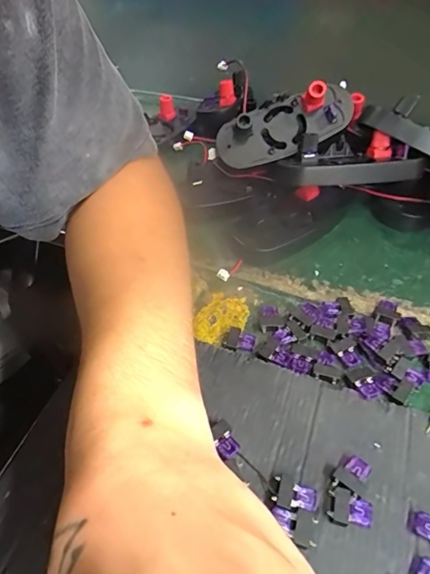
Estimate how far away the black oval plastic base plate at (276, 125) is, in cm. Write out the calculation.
Opposite edges: (216, 155), (352, 103)
Real size ≈ 12.3 cm
Size in the image = √((352 - 216)² + (155 - 103)²) = 146 px
Focal length ≈ 420 px
Depth = focal length · real size / size in the image = 420 · 12.3 / 146 = 35.4 cm
